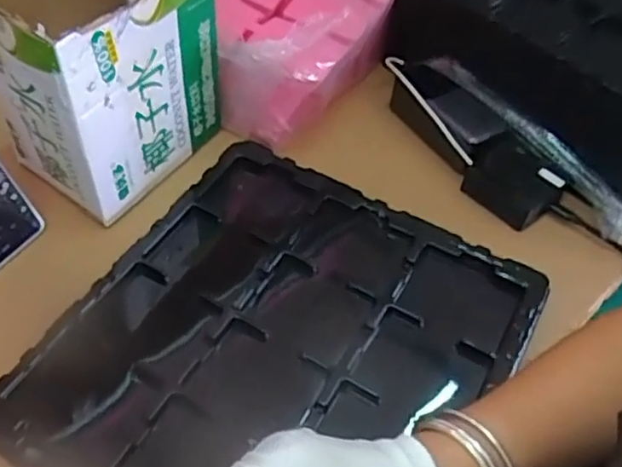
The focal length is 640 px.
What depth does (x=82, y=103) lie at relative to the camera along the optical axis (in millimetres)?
503

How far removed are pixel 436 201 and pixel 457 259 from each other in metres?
0.116

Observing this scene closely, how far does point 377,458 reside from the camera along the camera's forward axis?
13.64 inches

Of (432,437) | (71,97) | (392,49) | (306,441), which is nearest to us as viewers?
(306,441)

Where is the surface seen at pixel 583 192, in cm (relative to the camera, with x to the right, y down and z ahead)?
(27.2, -4.2, 66.4)

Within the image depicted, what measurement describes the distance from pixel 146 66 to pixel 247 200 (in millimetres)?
261

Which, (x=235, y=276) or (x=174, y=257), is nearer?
(x=174, y=257)

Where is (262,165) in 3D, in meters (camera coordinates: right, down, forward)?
(-0.052, -0.072, 0.669)

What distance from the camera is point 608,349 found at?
421 millimetres

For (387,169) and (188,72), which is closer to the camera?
(188,72)

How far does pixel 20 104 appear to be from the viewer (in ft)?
1.785

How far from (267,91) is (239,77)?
1.25 inches

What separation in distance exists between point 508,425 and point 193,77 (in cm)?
42.2

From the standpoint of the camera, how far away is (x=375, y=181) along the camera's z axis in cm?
70.9

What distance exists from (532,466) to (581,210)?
0.341m

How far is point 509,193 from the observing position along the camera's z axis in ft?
2.140

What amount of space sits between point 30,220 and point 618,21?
0.629 metres

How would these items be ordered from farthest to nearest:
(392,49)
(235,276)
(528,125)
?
(235,276)
(392,49)
(528,125)

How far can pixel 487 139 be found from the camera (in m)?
0.666

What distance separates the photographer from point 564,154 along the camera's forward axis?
2.169ft

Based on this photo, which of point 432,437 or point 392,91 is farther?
point 392,91

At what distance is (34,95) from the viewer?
1.692ft

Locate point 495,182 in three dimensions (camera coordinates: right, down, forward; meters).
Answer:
(0.184, -0.051, 0.658)
